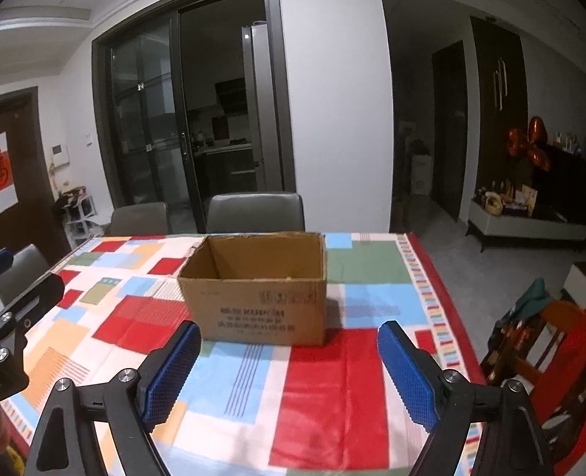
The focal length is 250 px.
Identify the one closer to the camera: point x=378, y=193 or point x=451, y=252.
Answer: point x=378, y=193
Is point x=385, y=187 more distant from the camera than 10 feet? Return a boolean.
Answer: false
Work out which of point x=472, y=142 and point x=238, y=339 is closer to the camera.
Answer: point x=238, y=339
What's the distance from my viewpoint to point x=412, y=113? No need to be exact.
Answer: 10 feet
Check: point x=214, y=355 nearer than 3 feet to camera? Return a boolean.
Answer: true
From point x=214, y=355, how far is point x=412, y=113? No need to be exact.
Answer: 12 feet
